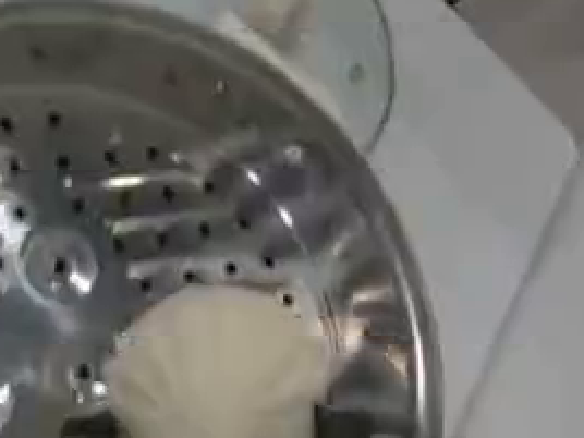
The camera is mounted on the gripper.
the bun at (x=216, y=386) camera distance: 18.9 cm
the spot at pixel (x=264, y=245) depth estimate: 38.8 cm
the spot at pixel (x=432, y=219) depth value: 65.4 cm
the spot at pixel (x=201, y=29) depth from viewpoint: 32.1 cm
